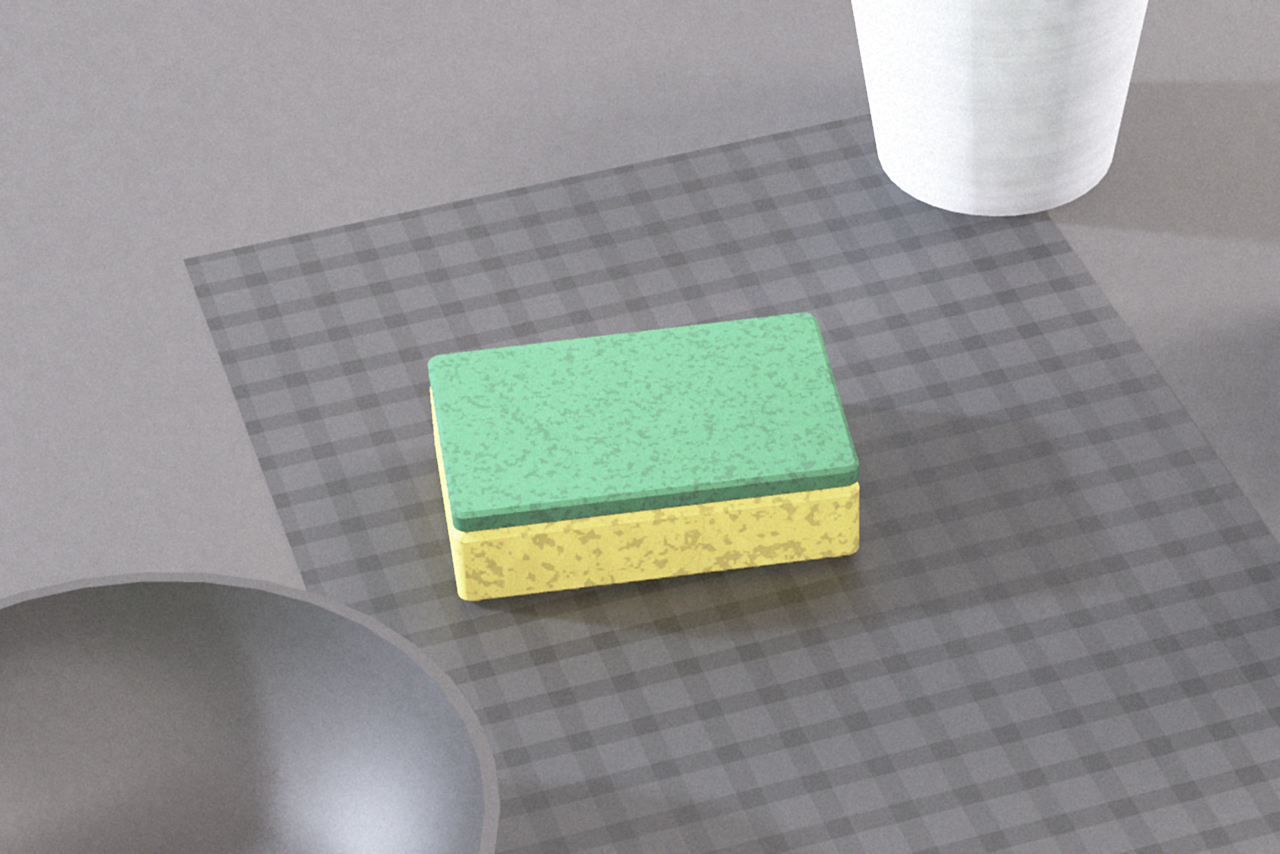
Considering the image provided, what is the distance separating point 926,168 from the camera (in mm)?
952

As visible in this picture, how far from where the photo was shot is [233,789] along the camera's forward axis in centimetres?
79.1

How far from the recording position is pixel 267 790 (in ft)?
2.59

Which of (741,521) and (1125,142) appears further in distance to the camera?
(1125,142)

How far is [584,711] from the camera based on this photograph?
32.20 inches

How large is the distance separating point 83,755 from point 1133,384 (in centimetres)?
27.2

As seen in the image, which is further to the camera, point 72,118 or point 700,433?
point 72,118

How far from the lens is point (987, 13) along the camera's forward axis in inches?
35.69

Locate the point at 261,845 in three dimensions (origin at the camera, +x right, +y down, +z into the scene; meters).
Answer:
(-0.079, 0.088, 0.783)

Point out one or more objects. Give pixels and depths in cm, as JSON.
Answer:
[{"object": "sponge", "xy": [643, 456], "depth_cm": 84.2}]

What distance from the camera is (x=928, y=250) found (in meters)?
0.94

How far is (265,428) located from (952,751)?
197mm

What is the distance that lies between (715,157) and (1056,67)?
104mm

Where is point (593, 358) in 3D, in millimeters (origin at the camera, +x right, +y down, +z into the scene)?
(-11, -16, 871)

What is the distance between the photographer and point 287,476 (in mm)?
885

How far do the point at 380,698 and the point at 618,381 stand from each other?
0.392 feet

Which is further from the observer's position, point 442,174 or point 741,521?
point 442,174

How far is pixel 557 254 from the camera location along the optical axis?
3.117ft
